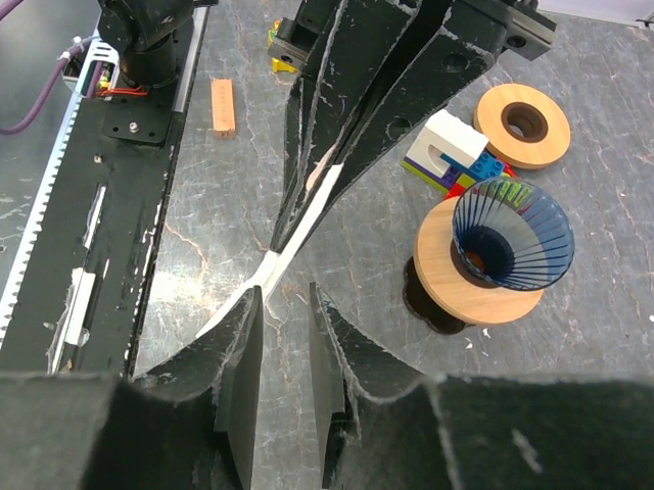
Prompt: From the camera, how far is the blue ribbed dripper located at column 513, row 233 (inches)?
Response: The depth is 16.0 inches.

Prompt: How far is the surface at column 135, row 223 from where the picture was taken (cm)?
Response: Looks like 44.6 centimeters.

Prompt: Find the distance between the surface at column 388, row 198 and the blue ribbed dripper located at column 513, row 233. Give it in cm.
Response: roughly 15.2 centimeters

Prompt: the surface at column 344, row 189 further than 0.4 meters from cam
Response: no

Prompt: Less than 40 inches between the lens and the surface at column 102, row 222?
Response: yes

